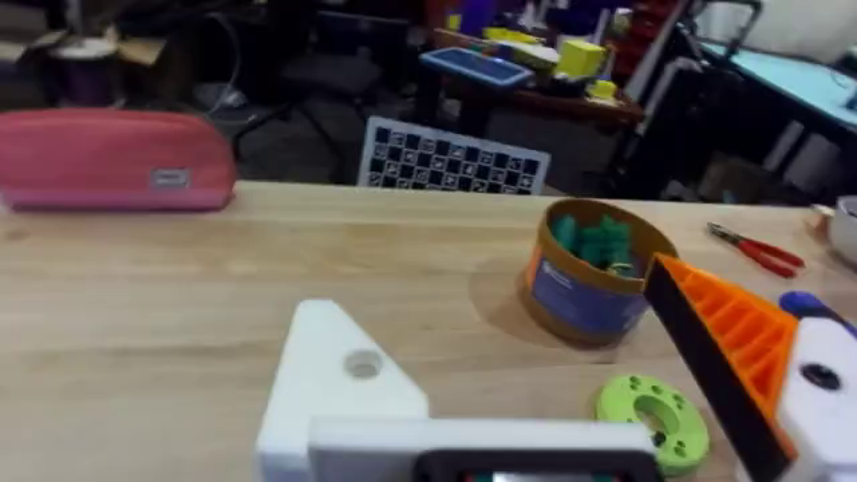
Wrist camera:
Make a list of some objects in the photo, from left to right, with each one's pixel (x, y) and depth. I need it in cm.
pink pencil case: [59, 158], 48.1 cm
black office chair: [335, 55], 254.2 cm
checkerboard calibration board: [401, 154], 164.8 cm
green plastic piece: [564, 228], 51.0 cm
brown round container: [573, 299], 45.7 cm
yellow box: [577, 58], 158.8 cm
green plastic piece: [592, 255], 50.1 cm
green plastic piece: [593, 234], 51.4 cm
green plastic piece: [616, 256], 48.7 cm
green plastic ring: [679, 431], 39.9 cm
black office chair: [692, 119], 235.4 cm
red pliers: [780, 261], 69.7 cm
white bowl: [842, 233], 72.3 cm

